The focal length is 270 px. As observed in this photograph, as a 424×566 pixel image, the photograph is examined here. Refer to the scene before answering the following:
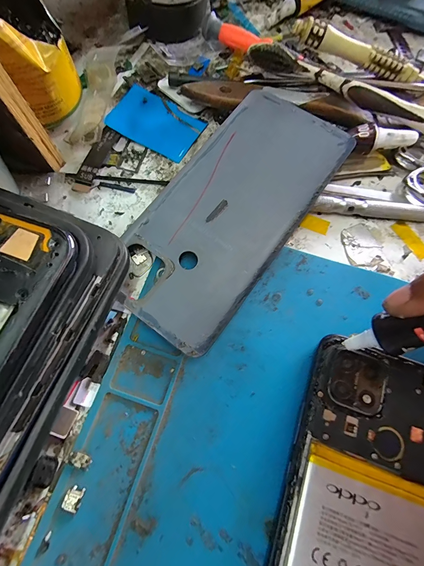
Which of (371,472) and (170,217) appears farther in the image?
(170,217)

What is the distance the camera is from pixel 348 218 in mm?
167

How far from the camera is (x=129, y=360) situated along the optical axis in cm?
13.7

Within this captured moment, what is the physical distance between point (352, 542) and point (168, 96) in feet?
0.86

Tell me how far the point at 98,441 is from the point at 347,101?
0.791 ft

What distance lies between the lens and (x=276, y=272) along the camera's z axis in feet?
0.50

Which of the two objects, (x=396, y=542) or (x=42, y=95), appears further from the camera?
(x=42, y=95)

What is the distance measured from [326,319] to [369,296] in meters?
0.03

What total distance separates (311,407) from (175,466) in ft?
0.22

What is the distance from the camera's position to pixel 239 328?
14.4 centimetres

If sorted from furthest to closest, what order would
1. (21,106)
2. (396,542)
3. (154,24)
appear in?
(154,24) > (21,106) > (396,542)

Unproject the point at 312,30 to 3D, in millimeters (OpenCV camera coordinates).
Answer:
(62, -155, 169)

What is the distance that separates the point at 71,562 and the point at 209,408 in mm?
80

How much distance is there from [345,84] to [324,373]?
17.7 cm

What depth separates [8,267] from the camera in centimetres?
8.4

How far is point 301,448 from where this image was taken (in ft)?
0.40

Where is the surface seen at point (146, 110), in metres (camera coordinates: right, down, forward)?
(-0.044, -0.117, 0.187)

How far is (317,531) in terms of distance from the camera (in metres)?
0.11

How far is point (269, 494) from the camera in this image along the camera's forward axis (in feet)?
0.40

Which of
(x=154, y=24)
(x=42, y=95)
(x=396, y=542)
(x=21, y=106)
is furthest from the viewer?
(x=154, y=24)

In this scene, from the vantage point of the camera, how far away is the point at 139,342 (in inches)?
5.51

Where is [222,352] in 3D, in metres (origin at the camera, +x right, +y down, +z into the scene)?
(0.005, 0.035, 0.140)
